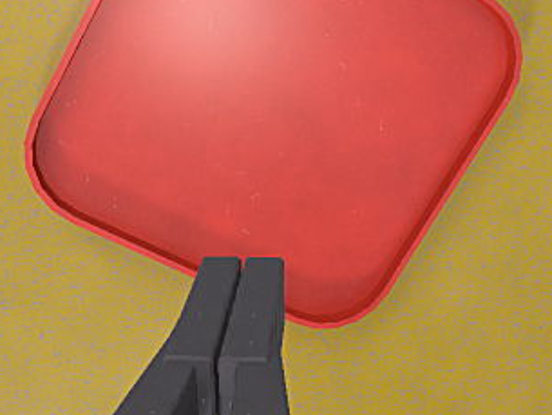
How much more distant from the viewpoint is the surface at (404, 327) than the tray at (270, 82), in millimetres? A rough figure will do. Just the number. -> 52
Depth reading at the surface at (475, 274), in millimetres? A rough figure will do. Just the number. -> 358
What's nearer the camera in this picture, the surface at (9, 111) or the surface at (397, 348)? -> surface at (9, 111)
